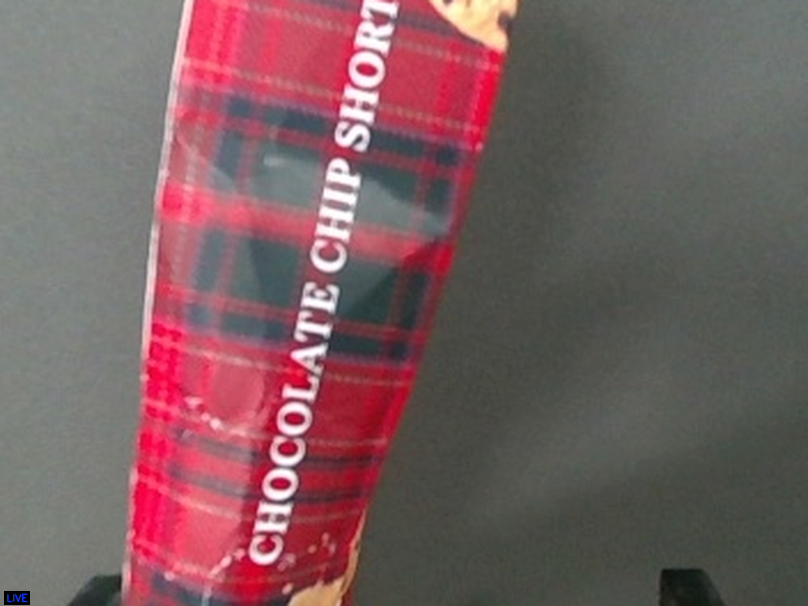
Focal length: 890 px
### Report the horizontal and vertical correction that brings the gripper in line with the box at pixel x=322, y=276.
Move 0.6 cm left and 6.1 cm up.

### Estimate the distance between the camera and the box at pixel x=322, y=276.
Roughly 11.4 cm from the viewpoint.

